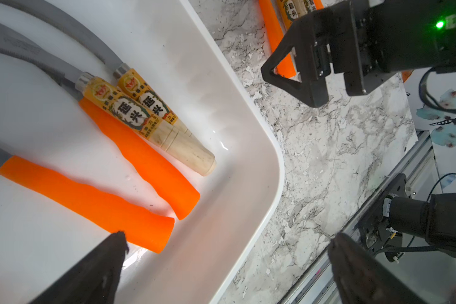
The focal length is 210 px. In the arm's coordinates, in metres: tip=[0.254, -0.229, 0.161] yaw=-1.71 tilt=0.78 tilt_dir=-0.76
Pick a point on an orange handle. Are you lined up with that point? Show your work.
Orange handle: pixel (113, 213)
Spot straight below the gripper: (156, 193)
Offset right in the picture ~ -0.040 m
Offset up in the picture ~ -0.013 m
Picture right, in the arm's axes = (cos(yaw), sin(yaw)) = (cos(-1.71), sin(-1.71)) = (-0.139, -0.990)
Picture up, in the arm's axes = (-sin(yaw), cos(yaw)) = (0.990, -0.139)
Move = offset right * picture right + offset up * picture up = -0.040 * (-0.139, -0.990) + (-0.013) * (0.990, -0.139) = (-0.007, 0.041) m
Goal = tip + move = (0.254, -0.229) + (-0.007, 0.041) = (0.247, -0.188) m
Distance to move = sqrt((-0.007)**2 + 0.041**2) = 0.042 m
Lined up (within 0.02 m)? 0.042 >= 0.02, so no
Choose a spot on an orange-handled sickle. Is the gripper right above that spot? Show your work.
Orange-handled sickle: pixel (272, 21)
Spot straight below the gripper: (156, 193)
Offset right in the picture ~ 0.155 m
Offset up in the picture ~ 0.220 m
Picture right, in the arm's axes = (cos(yaw), sin(yaw)) = (cos(-1.71), sin(-1.71)) = (-0.139, -0.990)
Picture up, in the arm's axes = (-sin(yaw), cos(yaw)) = (0.990, -0.139)
Move = offset right * picture right + offset up * picture up = 0.155 * (-0.139, -0.990) + 0.220 * (0.990, -0.139) = (0.196, -0.184) m
Goal = tip + move = (0.254, -0.229) + (0.196, -0.184) = (0.450, -0.413) m
Distance to move = sqrt(0.196**2 + (-0.184)**2) = 0.269 m
Lined up (within 0.02 m)? 0.269 >= 0.02, so no
